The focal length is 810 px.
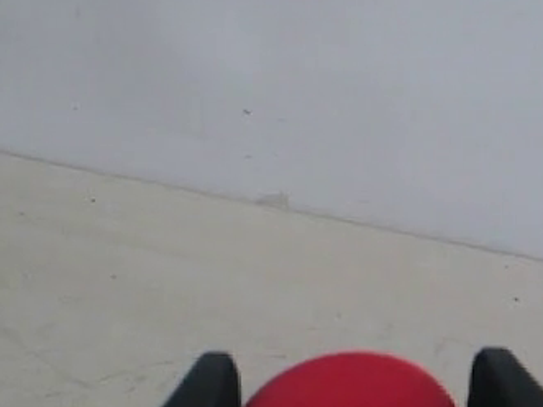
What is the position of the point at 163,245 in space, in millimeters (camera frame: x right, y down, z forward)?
(-65, 25, 500)

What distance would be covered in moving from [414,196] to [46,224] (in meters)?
0.230

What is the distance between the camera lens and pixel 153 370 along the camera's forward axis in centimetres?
42.2

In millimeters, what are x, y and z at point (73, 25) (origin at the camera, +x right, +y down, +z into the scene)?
(-116, -105, 493)

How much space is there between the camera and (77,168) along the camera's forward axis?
57.2cm

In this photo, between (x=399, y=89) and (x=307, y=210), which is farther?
(x=307, y=210)

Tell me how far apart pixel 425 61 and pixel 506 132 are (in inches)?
2.25

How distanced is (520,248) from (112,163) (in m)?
0.273

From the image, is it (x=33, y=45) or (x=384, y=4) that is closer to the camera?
(x=384, y=4)

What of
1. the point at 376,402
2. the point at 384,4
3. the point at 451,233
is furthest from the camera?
the point at 451,233

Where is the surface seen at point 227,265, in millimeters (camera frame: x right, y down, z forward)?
(-26, 36, 481)

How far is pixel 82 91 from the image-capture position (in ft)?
1.719

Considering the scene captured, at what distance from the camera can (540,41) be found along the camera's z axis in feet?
1.247

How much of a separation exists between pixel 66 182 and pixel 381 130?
227 mm

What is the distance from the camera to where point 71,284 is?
1.570ft

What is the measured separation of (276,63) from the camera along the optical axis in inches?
17.78

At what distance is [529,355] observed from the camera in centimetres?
40.6

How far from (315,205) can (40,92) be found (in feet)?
0.633

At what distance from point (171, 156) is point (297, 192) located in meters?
0.087

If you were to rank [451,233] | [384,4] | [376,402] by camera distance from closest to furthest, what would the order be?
[376,402] < [384,4] < [451,233]

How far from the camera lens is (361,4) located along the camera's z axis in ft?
1.339

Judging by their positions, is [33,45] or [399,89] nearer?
[399,89]

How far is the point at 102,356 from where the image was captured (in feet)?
1.417
